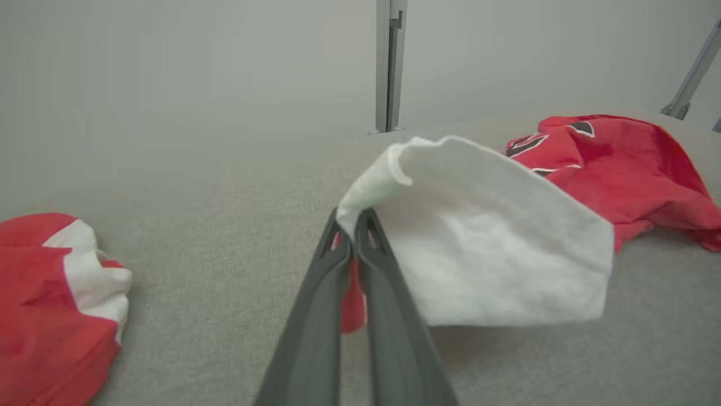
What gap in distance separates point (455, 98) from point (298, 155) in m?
0.54

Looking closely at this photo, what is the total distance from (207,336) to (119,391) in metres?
0.05

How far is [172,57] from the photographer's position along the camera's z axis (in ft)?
1.71

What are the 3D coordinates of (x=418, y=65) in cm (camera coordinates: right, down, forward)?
(14.1, -31.0, 65.2)

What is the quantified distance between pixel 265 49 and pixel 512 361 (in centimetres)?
62.5

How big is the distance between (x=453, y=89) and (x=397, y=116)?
0.520 feet

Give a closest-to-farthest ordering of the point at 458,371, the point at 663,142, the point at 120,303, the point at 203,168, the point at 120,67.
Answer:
the point at 458,371 < the point at 120,303 < the point at 663,142 < the point at 203,168 < the point at 120,67

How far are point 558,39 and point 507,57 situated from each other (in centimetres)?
15.0

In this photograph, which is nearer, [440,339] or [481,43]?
[440,339]

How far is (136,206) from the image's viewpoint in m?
0.29

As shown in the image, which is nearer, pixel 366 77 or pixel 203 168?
pixel 203 168

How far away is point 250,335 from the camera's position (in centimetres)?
17.0

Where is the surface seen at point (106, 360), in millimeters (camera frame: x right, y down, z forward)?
(-143, 94, 148)

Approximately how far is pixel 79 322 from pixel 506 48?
86.7 centimetres

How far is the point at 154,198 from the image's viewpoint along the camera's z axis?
0.30 metres

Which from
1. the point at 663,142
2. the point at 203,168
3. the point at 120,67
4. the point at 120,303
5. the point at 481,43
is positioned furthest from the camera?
the point at 481,43

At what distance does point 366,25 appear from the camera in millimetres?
575

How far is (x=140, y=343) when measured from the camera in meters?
0.17

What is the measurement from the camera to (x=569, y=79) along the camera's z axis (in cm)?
77.5

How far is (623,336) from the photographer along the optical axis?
163 millimetres

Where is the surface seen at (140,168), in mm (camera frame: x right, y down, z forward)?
(-503, -63, 623)

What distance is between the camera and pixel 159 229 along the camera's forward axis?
0.26 meters

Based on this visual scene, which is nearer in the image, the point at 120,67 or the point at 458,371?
the point at 458,371
